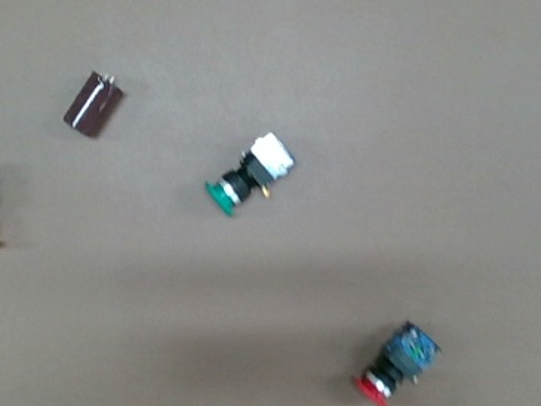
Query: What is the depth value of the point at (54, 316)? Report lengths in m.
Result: 0.528m
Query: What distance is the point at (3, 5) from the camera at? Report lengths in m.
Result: 0.511m
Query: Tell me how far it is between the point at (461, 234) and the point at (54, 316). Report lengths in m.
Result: 0.392m
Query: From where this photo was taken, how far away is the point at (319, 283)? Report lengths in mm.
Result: 540mm
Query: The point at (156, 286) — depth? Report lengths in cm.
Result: 53.2cm
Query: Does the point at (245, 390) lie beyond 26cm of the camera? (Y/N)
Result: Y
